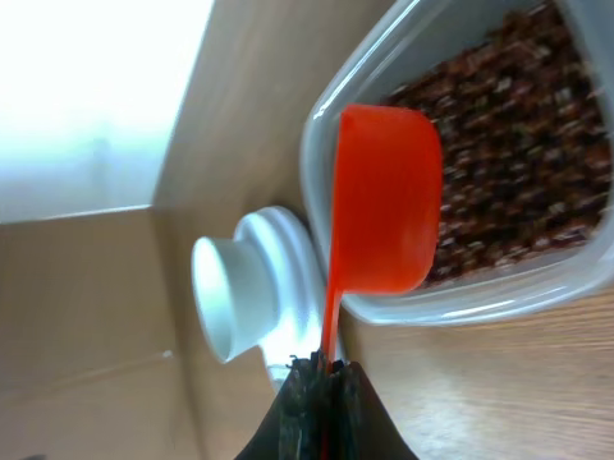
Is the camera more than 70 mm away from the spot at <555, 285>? yes
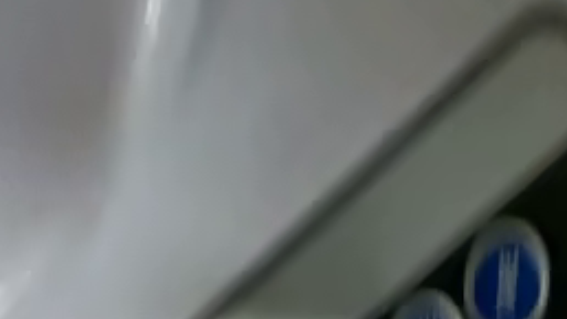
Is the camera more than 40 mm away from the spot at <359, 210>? yes
